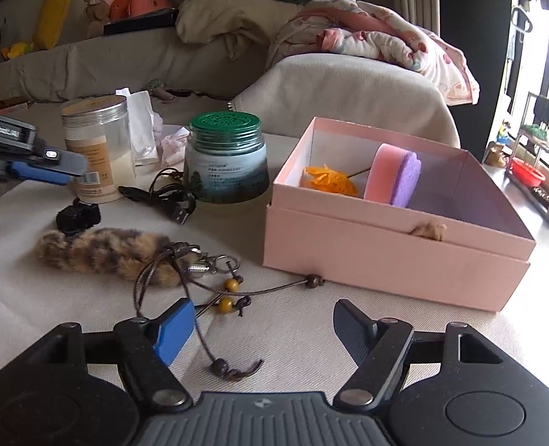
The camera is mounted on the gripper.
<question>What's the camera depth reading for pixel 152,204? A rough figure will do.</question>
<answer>Roughly 29 cm</answer>
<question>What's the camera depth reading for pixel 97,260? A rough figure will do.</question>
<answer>Roughly 19 cm</answer>
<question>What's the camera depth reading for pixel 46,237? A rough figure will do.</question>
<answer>Roughly 20 cm</answer>
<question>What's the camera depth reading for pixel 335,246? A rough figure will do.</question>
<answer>Roughly 20 cm</answer>
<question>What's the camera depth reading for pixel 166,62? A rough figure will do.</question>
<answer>Roughly 100 cm</answer>
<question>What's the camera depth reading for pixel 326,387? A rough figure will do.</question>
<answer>Roughly 15 cm</answer>
